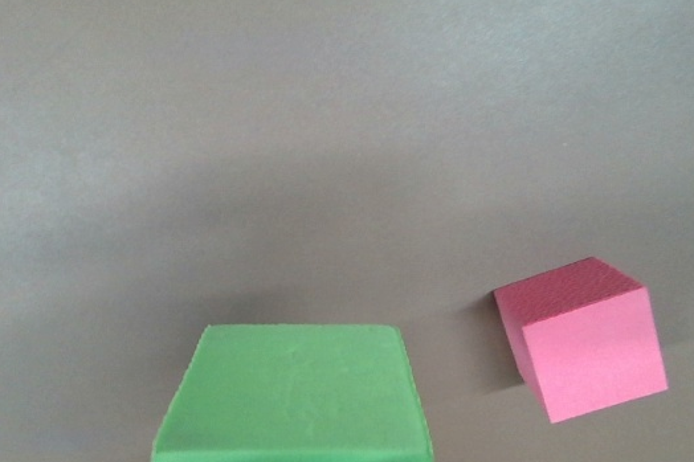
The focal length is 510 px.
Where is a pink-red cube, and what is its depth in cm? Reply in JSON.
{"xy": [579, 321], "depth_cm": 24.7}
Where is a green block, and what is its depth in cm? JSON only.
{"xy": [293, 457], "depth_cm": 10.0}
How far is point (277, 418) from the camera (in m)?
0.109
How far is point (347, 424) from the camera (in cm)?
10.7
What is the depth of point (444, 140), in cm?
27.7
